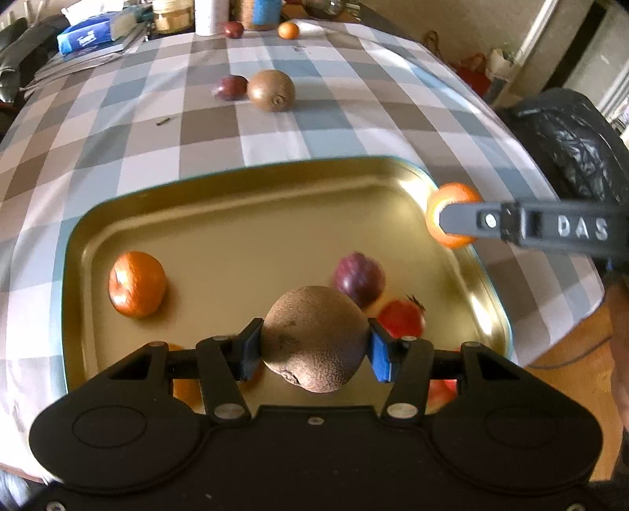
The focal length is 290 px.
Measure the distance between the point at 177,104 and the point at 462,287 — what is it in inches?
14.54

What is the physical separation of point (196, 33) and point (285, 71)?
0.846 feet

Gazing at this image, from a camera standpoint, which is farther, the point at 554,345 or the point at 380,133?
the point at 380,133

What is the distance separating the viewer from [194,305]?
0.625 feet

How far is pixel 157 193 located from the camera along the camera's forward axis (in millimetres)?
196

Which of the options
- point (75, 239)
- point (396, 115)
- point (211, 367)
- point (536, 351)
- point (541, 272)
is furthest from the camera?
point (396, 115)

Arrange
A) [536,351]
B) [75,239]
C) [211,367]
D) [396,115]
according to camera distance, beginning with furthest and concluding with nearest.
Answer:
[396,115]
[536,351]
[75,239]
[211,367]

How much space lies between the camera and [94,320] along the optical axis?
6.55 inches

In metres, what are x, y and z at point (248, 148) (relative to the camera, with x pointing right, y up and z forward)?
(-0.069, 0.107, 0.273)

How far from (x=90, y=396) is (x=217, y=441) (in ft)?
0.12

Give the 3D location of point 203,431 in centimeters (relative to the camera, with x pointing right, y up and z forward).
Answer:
(-2.4, -3.7, 5.1)

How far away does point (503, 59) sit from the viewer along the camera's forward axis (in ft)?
5.08

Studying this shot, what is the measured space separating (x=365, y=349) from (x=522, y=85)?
10.209 ft

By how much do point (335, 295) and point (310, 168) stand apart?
0.14m

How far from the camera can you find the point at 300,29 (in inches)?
17.94

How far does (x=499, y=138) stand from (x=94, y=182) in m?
0.56

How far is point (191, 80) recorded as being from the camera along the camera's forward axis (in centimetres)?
32.4

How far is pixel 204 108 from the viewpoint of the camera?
29.6 centimetres

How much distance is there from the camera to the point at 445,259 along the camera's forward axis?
245mm

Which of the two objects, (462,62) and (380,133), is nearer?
(380,133)

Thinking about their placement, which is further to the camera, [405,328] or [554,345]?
[554,345]

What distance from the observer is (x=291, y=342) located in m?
0.12

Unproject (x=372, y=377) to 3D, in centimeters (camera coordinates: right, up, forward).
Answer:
(3.8, -8.4, 18.9)
